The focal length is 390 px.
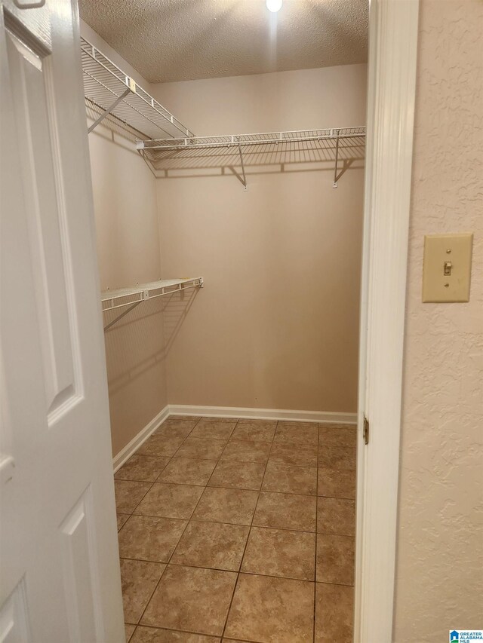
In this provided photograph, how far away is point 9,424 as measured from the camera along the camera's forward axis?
0.60 m

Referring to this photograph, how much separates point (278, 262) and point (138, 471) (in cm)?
173

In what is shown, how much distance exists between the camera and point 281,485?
223cm

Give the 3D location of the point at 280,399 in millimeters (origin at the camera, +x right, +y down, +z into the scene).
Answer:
(309, 619, 3098)

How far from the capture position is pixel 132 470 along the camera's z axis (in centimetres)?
244

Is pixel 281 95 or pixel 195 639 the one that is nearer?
pixel 195 639

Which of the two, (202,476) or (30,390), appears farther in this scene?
(202,476)

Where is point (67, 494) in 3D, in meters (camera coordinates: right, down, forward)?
(-0.35, 0.35, 0.78)

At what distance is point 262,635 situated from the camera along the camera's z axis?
1.36m

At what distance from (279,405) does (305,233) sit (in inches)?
53.2

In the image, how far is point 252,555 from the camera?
1.72 metres

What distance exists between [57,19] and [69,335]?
0.62 meters

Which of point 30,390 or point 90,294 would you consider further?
point 90,294

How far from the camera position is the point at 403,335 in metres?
0.70

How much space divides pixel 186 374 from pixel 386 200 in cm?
271

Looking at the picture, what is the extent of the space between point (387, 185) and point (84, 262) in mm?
629

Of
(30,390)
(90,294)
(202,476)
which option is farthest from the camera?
(202,476)

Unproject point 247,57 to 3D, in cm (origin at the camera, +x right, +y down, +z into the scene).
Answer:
(4, -170, 250)

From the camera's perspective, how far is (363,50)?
242cm

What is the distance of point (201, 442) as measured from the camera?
2.79 metres

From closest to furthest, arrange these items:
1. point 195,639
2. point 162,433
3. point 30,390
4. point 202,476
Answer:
1. point 30,390
2. point 195,639
3. point 202,476
4. point 162,433

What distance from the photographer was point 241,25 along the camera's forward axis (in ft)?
6.98

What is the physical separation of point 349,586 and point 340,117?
8.97 ft
